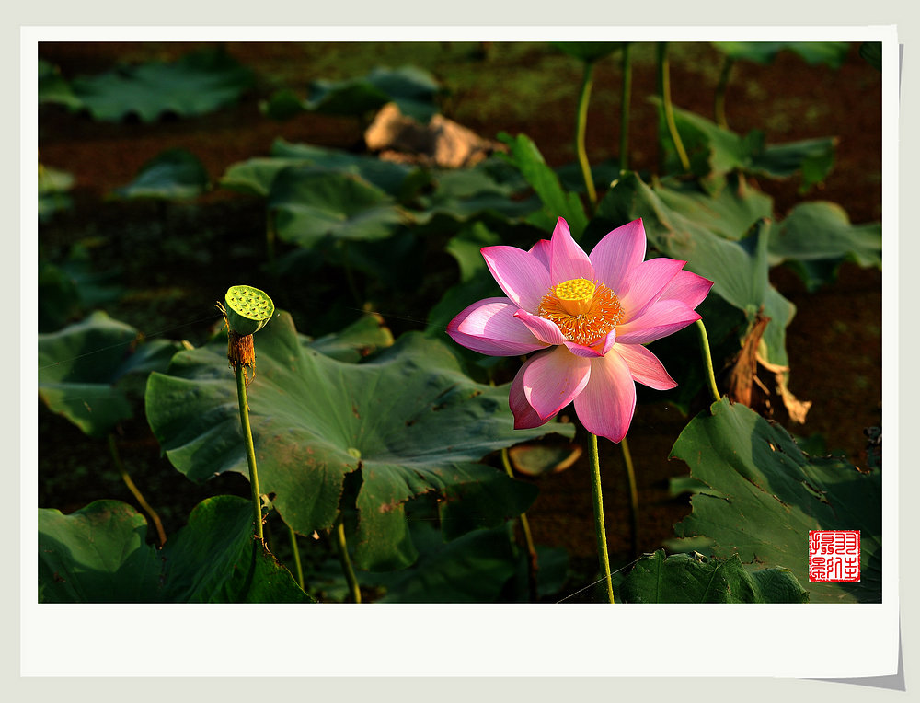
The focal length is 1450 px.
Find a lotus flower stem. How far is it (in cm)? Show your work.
Position in the image: (248, 449)
Edge pixels: (232, 331), (261, 541)
Apparent size = √((261 - 232)² + (541 - 331)²) = 212 px
True size ≈ 17.8 cm
Distance from the camera = focal length · true size / apparent size = 1450 · 17.8 / 212 = 121.7 cm
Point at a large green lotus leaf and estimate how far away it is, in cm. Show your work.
Position in the image: (341, 432)
Edge pixels: (146, 402), (569, 432)
Apparent size = √((569 - 146)² + (432 - 402)²) = 424 px
True size ≈ 40.2 cm
Distance from the camera = focal length · true size / apparent size = 1450 · 40.2 / 424 = 137.5 cm
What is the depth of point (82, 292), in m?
2.136
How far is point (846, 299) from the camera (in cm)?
198.7
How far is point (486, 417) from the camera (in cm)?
138.7
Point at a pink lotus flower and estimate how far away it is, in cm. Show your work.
Position in the image: (581, 324)
Edge pixels: (454, 340), (708, 291)
Apparent size = √((708 - 454)² + (340 - 291)²) = 259 px
True size ≈ 21.1 cm
Distance from the camera = focal length · true size / apparent size = 1450 · 21.1 / 259 = 118.1 cm
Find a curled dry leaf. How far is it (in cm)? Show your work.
Position in the image: (762, 378)
Edge pixels: (743, 342), (793, 421)
Apparent size = √((793 - 743)² + (421 - 342)²) = 93 px
True size ≈ 9.2 cm
Distance from the camera = focal length · true size / apparent size = 1450 · 9.2 / 93 = 143.4 cm
